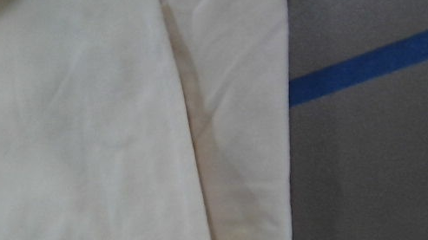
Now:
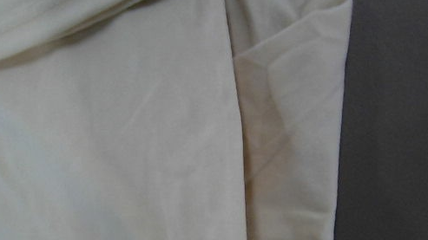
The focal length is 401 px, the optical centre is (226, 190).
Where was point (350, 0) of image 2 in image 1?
out of view
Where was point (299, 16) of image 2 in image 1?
out of view
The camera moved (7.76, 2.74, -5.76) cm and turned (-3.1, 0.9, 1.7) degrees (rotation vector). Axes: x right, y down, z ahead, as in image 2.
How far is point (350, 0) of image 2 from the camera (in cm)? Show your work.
In image 1: out of view, so can't triangulate
Depth by eye ≈ 18.2 cm
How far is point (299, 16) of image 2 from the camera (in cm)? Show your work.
In image 1: out of view, so can't triangulate
Depth by eye ≈ 18.8 cm
